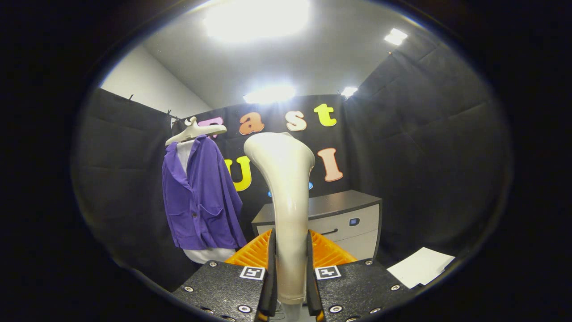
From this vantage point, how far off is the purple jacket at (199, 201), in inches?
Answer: 19.3 inches
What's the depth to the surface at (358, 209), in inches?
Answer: 18.5 inches
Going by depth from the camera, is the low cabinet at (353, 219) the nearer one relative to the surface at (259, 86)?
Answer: yes
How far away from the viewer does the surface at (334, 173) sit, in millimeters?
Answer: 1134 millimeters
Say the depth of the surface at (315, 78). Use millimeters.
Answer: 2462 millimeters
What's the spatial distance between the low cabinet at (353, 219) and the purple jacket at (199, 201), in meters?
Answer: 0.599 meters
